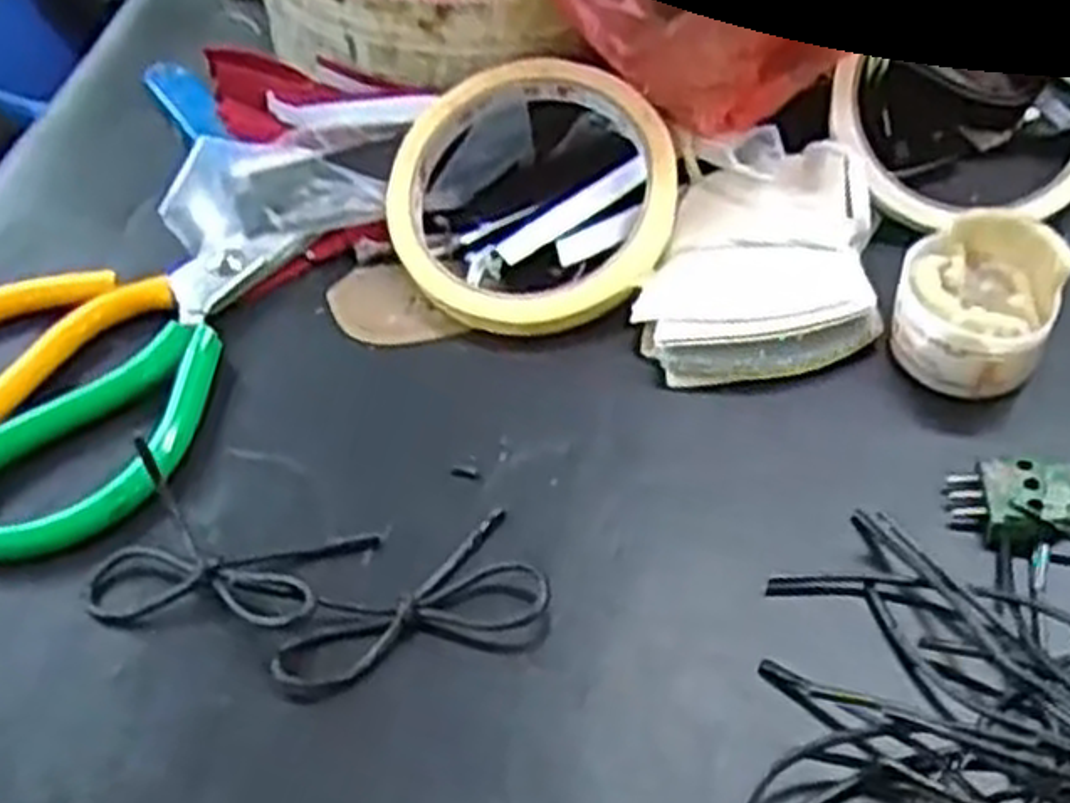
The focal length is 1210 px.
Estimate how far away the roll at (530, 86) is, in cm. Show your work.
Edge pixels: (384, 199), (678, 197)
True size: about 9.5 cm
Size in the image = sqrt((678 - 384)^2 + (199 - 197)^2) = 294 px
Distance = focal length * true size / size in the image = 1210 * 9.5 / 294 = 39.1 cm
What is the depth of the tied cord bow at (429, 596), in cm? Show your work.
Edge pixels: (302, 698), (523, 562)
True size: about 6.9 cm
Size in the image = sqrt((523 - 302)^2 + (698 - 562)^2) = 259 px
Distance = focal length * true size / size in the image = 1210 * 6.9 / 259 = 32.2 cm
